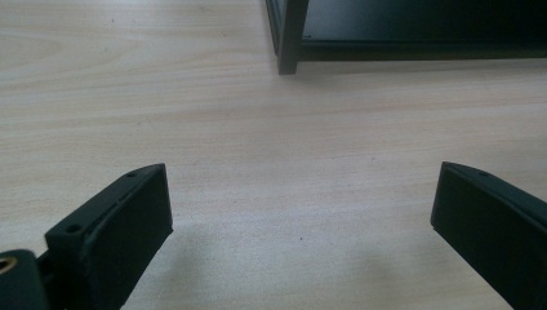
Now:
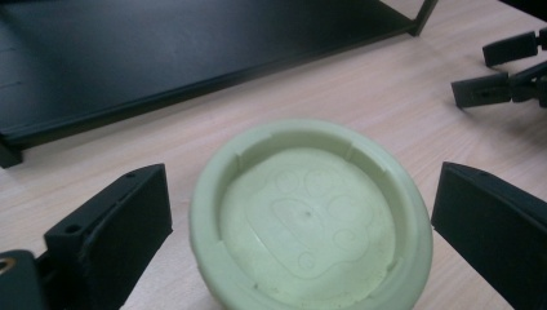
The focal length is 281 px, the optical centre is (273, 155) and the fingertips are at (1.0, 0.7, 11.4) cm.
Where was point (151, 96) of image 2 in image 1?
[436, 42]
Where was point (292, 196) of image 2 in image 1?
out of view
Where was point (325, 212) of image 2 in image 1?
out of view
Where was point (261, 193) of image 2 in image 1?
out of view
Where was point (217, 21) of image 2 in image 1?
out of view
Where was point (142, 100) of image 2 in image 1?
[426, 43]
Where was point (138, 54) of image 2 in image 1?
out of view
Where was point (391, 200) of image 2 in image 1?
out of view
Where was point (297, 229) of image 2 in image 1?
out of view
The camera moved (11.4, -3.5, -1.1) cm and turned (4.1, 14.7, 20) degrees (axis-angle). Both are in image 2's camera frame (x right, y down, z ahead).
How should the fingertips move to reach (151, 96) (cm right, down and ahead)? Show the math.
Same point in image 1: (436, 42)
Lens distortion: small
Corrected for the turn = (436, 42) rotated by (-4.1, -14.7, -20) degrees = (311, 42)
Disparity in x = 311 − 151 = 160 px
Pixels from centre = 311 − 273 = 38 px
Depth = (focal length × move right − pixels from centre × move ahead) / disparity = (281 × 11.4 − 38 × (-1.1)) / 160 = (3203.4 − (-41.8)) / 160 = 3245.2 / 160 = 20.3 cm
Right of the camera = (x − centre x) × depth / focal length = (151 − 273) × 20.3 / 281 = -8.8 cm
Down from the camera = (y − centre y) × depth / focal length = (96 − 155) × 20.3 / 281 = -4.3 cm
Offset = (right, down, depth) − fingertips = (-8.8, -4.3, 20.3) − (1.0, 0.7, 11.4) = (-9.8, -5.0, 8.9) cm
Between the fingers? no
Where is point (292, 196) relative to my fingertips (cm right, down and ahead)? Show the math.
Same point in image 1: out of view, so can't triangulate
Depth ≈ 10.4 cm
Right of the camera = (x − centre x) × depth / focal length = (292 − 273) × 10.4 / 281 = 0.7 cm
Down from the camera = (y − centre y) × depth / focal length = (196 − 155) × 10.4 / 281 = 1.5 cm
Offset = (right, down, depth) − fingertips = (0.7, 1.5, 10.4) − (1.0, 0.7, 11.4) = (-0.3, 0.8, -1.0) cm
Between the fingers? yes
